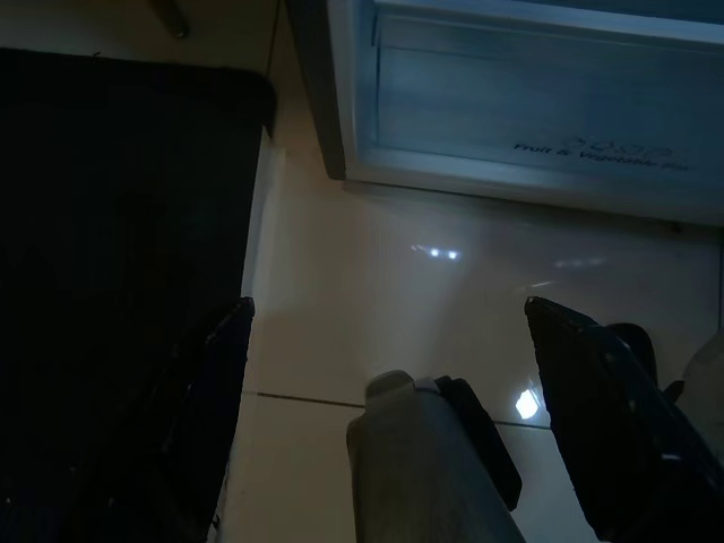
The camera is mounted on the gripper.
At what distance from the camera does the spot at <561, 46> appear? 276 mm
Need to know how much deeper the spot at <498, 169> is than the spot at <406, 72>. 129 mm
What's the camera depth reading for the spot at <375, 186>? 554 mm
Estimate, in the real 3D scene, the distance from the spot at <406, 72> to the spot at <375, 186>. 219 mm
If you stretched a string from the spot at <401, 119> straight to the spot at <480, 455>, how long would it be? 301 mm
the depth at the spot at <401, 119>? 410 mm
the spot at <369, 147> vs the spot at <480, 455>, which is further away the spot at <369, 147>
